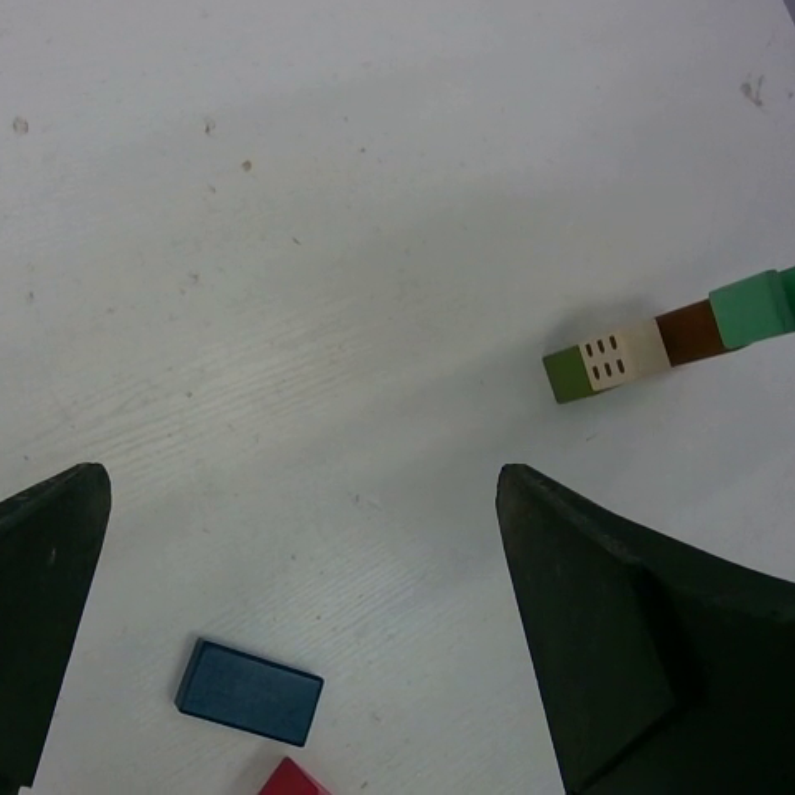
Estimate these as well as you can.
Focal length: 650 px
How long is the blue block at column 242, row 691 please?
0.060 m
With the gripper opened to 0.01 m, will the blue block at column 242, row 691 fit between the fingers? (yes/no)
no
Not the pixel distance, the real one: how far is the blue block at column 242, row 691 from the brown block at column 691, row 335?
0.288 m
